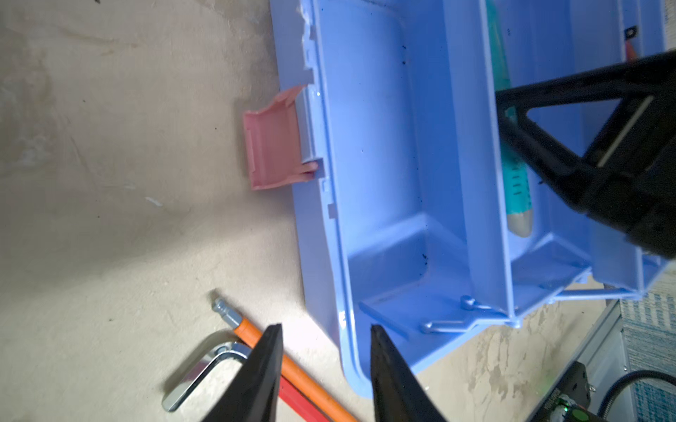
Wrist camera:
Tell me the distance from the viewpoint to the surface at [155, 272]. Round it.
about 14 cm

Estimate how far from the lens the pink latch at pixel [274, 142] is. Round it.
about 15 cm

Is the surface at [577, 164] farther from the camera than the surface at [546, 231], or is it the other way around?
the surface at [546, 231]

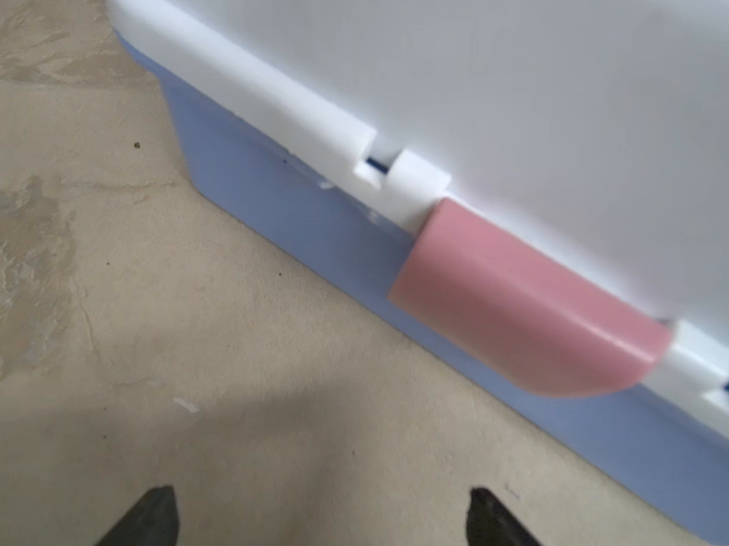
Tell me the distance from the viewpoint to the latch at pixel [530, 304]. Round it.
about 8 cm

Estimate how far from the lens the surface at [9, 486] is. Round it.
about 11 cm

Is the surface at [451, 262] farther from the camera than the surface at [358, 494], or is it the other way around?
the surface at [358, 494]

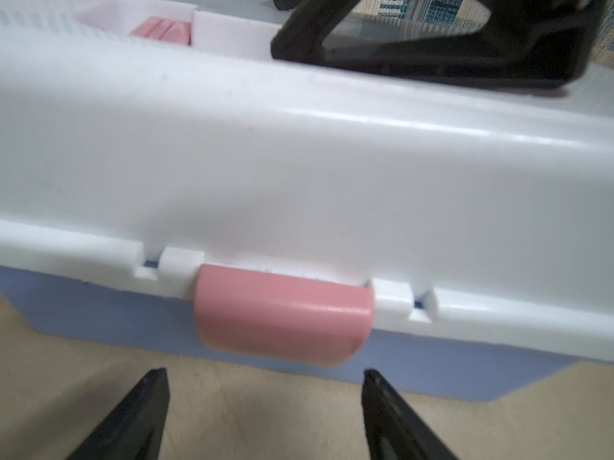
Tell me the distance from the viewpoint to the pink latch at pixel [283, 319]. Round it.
about 8 cm

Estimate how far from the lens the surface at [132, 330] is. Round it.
about 12 cm

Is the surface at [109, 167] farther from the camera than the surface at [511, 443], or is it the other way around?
the surface at [511, 443]

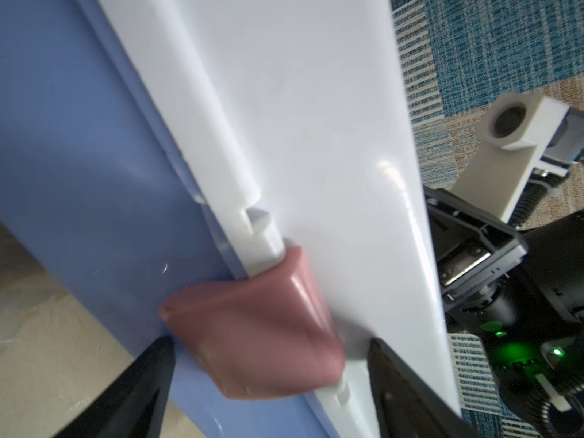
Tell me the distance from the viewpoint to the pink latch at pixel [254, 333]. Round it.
about 8 cm

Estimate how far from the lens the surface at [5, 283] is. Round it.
about 10 cm

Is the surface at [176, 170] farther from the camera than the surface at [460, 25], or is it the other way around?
the surface at [460, 25]

